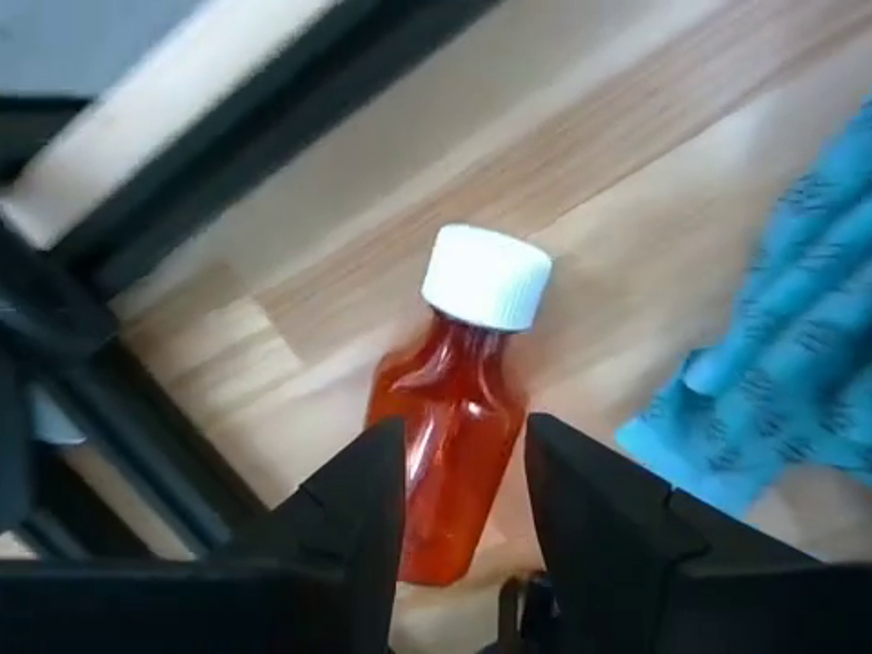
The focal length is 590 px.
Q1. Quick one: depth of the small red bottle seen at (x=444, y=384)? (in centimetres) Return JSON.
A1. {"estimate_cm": 15.1}

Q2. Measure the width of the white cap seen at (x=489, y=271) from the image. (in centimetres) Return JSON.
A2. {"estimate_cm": 2.9}

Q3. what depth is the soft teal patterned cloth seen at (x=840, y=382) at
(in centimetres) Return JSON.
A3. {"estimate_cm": 15.0}

